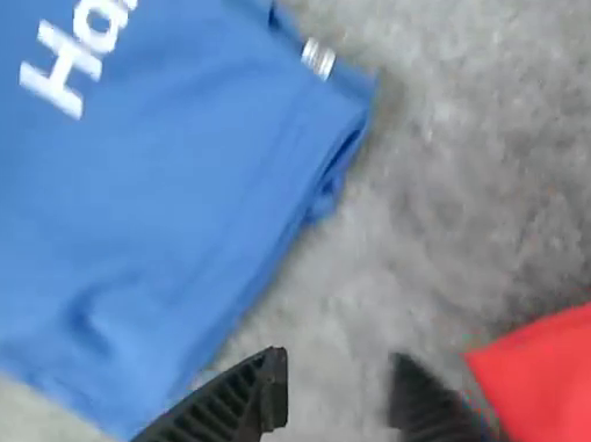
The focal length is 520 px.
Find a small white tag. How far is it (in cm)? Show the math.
Pixel: (317, 57)
Edges: (303, 49), (333, 67)
Size in pixels = sqrt((333 - 303)^2 + (67 - 49)^2) = 35 px
Real size: about 1.3 cm
Depth = focal length * real size / size in pixels = 520 * 1.3 / 35 = 19.3 cm
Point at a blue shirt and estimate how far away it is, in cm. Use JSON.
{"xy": [144, 150], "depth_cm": 16.6}
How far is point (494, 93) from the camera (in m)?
0.196
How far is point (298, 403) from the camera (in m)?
0.215
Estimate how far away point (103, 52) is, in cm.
16.0
